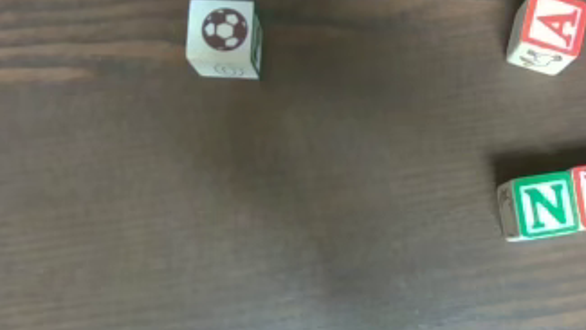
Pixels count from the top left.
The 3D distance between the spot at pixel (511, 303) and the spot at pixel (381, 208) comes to 82 mm.
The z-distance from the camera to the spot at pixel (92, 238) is 308 mm.
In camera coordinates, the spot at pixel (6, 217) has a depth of 314 mm.
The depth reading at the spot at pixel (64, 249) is 309 mm.
